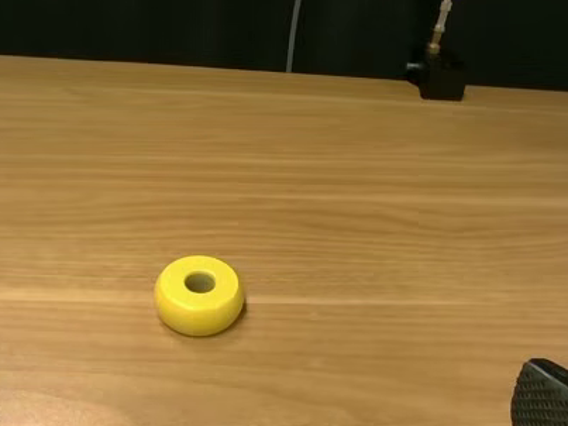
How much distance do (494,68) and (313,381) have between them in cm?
60.8

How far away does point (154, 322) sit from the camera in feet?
0.960

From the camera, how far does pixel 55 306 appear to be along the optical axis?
11.44 inches

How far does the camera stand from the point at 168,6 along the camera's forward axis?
622 mm

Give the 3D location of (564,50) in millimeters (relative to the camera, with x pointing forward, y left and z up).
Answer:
(746, -368, 215)

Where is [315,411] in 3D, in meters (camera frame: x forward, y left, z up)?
(0.263, -0.014, -0.094)

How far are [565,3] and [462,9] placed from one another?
13.1 centimetres

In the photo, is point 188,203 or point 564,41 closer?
point 188,203

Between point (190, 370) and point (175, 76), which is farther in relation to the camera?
point (175, 76)

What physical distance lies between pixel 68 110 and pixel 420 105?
1.149 ft

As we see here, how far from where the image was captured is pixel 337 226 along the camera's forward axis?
38.7 cm

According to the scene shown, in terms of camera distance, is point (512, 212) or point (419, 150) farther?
point (419, 150)

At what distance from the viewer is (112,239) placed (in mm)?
344

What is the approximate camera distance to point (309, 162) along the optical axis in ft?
1.493

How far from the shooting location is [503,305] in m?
0.344

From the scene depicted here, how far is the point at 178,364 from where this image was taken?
0.894ft

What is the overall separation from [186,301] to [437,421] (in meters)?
0.135
